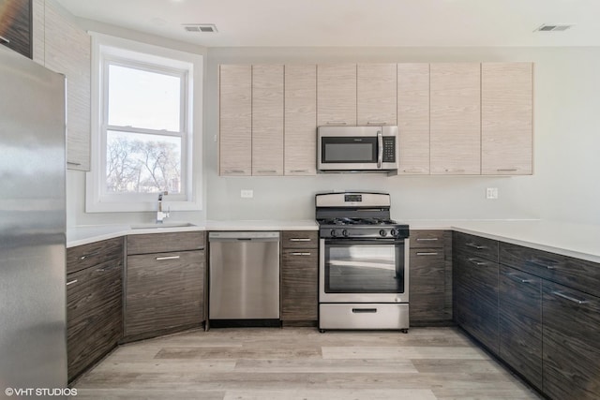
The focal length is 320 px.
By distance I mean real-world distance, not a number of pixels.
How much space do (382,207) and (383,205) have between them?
0.03 metres

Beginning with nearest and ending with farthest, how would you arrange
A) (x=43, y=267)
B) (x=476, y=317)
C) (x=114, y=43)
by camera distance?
(x=43, y=267) → (x=476, y=317) → (x=114, y=43)

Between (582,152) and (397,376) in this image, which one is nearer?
(397,376)

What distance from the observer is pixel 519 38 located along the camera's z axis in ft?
10.3

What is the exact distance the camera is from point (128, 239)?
2461mm

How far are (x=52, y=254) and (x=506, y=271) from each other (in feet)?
8.06

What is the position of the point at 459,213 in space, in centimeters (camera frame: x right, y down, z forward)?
(168, 14, 336)

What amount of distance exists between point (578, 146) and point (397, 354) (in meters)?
2.90

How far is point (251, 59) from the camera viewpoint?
332 centimetres

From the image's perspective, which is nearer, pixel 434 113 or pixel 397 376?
pixel 397 376

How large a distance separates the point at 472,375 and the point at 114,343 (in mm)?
2516

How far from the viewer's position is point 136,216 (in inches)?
119

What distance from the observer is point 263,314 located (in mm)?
2760

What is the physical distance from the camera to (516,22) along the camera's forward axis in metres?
2.83

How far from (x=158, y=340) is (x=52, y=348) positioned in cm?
138

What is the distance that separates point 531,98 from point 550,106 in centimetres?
54

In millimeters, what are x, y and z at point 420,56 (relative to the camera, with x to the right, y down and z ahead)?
(1255, -1494, 3332)

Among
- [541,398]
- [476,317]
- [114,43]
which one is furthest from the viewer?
[114,43]

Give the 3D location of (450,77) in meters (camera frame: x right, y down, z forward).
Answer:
(1.41, -1.15, 2.99)

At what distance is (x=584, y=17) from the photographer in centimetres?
276

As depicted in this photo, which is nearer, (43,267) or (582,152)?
(43,267)

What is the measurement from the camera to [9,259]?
1.10 metres

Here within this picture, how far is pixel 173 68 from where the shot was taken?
10.5 feet
